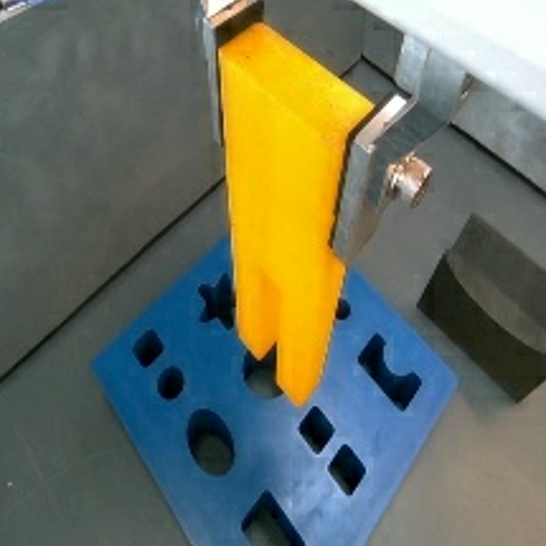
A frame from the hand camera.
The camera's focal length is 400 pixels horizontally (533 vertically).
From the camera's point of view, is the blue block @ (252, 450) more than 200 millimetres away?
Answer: yes
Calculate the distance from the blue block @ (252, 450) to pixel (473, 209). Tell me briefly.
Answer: approx 369 millimetres
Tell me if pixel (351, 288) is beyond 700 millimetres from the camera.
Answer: no
